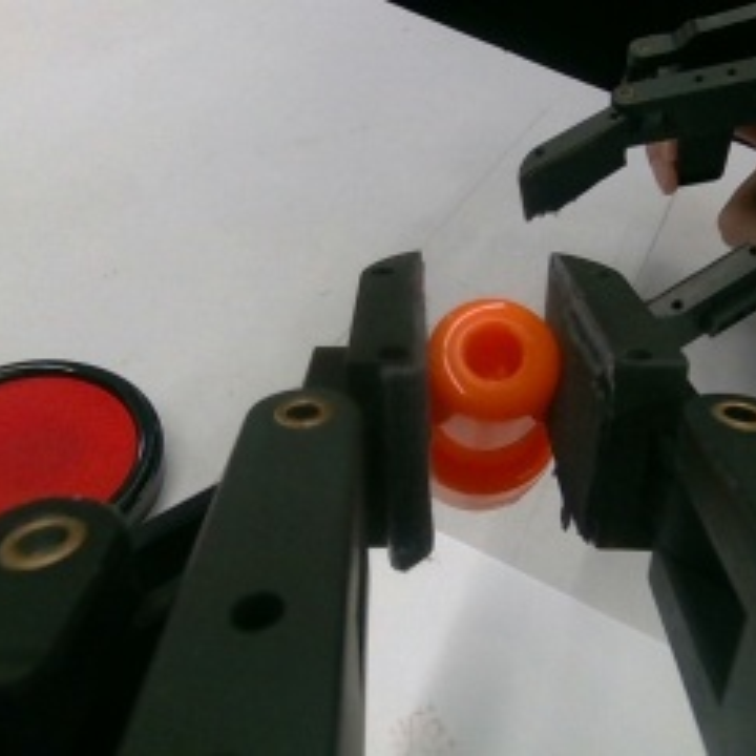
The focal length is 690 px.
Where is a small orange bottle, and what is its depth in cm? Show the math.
Location: (489, 341)
Endpoints: (494, 300), (494, 505)
Apparent span = 505 − 300 = 205 px
True span ≈ 3.3 cm
Depth = focal length × true span / apparent span = 690 × 3.3 / 205 = 11.1 cm
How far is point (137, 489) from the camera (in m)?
0.187
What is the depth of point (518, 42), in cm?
53.4
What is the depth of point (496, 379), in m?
0.102
